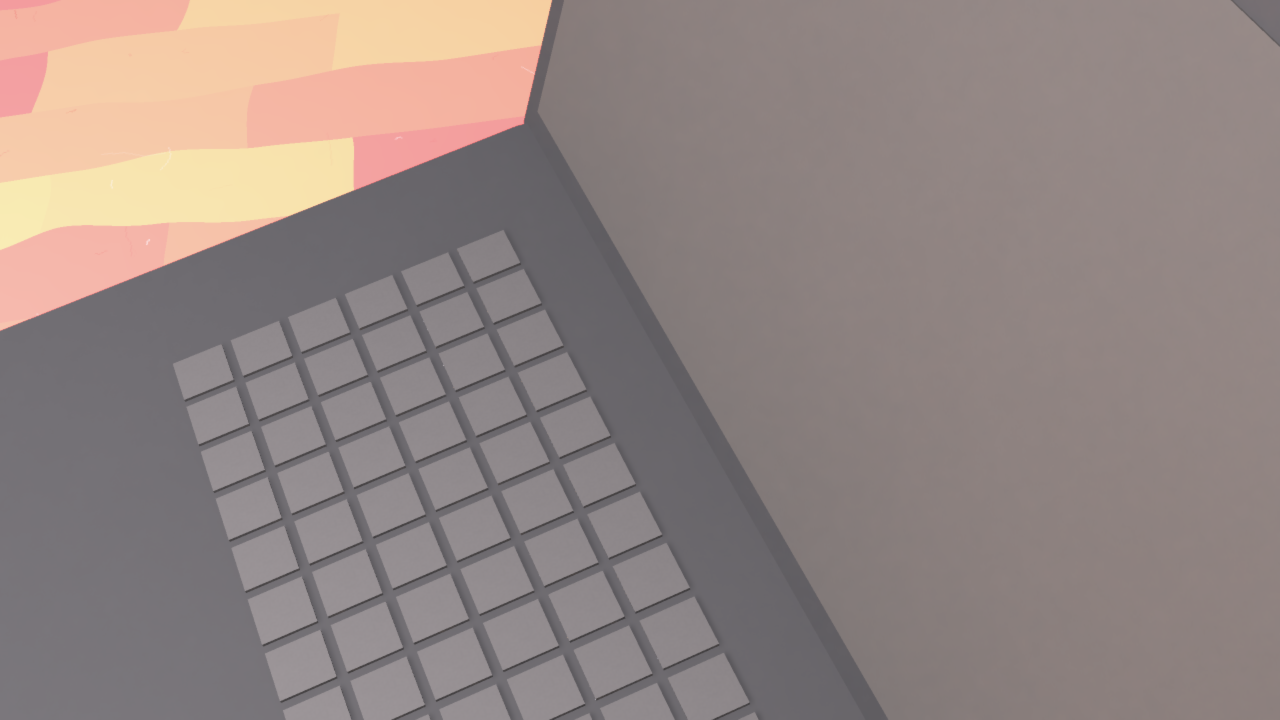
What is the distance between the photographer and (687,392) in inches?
20.15

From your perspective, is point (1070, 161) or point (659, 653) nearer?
point (1070, 161)

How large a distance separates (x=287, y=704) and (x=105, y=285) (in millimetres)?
191

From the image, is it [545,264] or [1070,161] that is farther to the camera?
[545,264]

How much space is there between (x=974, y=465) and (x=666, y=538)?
119 mm

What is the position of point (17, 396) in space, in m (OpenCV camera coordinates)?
(-0.194, 0.011, 0.553)

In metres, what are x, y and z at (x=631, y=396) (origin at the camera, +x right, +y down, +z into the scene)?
(-0.002, 0.011, 0.518)

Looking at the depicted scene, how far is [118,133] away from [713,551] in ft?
0.970

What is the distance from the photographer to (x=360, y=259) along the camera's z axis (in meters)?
0.568

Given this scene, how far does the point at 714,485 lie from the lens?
0.494m

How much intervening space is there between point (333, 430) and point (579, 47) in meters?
0.141

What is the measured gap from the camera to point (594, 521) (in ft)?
1.612

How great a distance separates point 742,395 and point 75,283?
0.817 feet

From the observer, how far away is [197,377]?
0.546m

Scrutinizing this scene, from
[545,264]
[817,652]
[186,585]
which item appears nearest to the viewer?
[817,652]

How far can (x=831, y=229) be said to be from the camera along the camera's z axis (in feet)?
1.420

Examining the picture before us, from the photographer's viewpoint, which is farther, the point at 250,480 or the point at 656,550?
the point at 250,480

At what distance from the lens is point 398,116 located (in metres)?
0.626

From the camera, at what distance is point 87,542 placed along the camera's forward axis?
1.685 ft

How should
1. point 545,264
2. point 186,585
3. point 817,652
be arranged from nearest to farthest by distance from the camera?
point 817,652, point 186,585, point 545,264

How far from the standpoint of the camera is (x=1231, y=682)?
327 mm

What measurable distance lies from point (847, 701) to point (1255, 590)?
0.485 ft

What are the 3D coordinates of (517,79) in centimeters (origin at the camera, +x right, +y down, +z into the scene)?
(-4.3, -9.9, 62.9)
